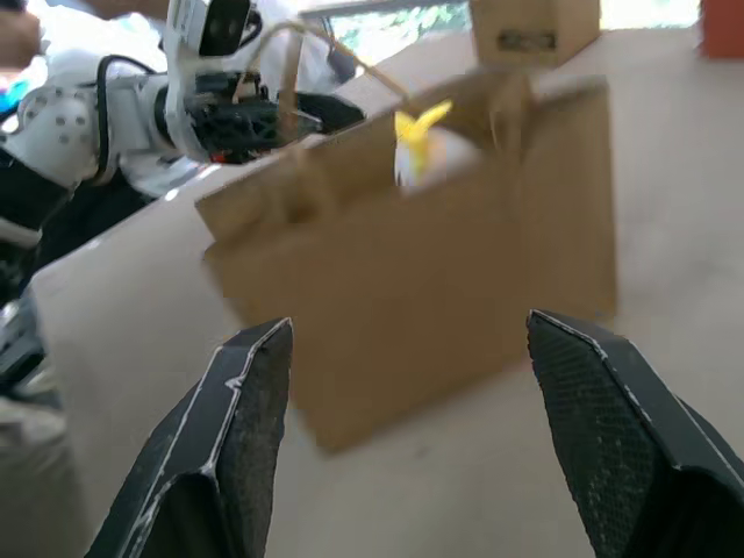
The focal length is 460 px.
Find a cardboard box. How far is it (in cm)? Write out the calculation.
Position in the image: (515, 31)
Opposite edges: (473, 33), (600, 33)
Apparent size = 600 - 473 = 127 px
True size ≈ 15.6 cm
Depth = focal length * true size / apparent size = 460 * 15.6 / 127 = 56.5 cm
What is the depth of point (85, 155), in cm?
33.4
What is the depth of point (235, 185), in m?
0.196
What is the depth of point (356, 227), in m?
0.194
